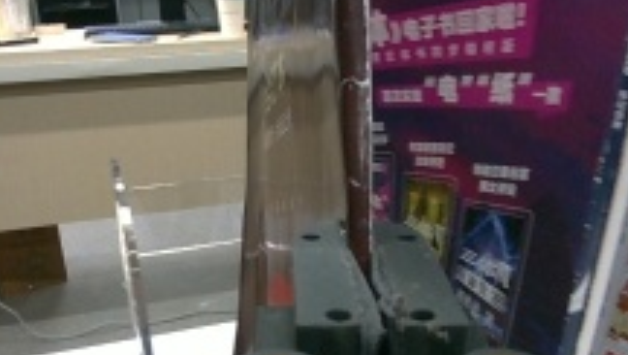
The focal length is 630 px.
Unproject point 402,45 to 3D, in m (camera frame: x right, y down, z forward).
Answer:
(0.039, -0.058, 0.287)

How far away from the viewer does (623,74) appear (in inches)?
7.85

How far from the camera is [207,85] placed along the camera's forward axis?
1527mm

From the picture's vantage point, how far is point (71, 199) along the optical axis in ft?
4.965

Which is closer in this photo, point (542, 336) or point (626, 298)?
point (542, 336)

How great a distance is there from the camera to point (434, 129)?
0.284m

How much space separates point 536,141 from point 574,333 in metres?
0.071

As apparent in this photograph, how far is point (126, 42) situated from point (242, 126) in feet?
1.098

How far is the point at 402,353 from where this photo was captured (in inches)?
3.08

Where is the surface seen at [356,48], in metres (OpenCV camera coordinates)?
(0.006, -0.020, 0.099)

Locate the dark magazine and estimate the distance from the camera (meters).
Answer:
[501,126], 0.248 meters

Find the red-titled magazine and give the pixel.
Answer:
(306, 97)

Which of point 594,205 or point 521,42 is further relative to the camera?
point 521,42

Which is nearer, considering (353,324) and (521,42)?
(353,324)

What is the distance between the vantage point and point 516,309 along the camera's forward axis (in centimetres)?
24.6

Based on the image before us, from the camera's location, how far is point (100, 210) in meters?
1.544

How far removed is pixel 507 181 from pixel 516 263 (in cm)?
3.2

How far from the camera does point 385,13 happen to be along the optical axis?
289 millimetres

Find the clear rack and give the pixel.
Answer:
[138, 301]

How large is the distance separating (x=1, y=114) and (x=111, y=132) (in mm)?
239
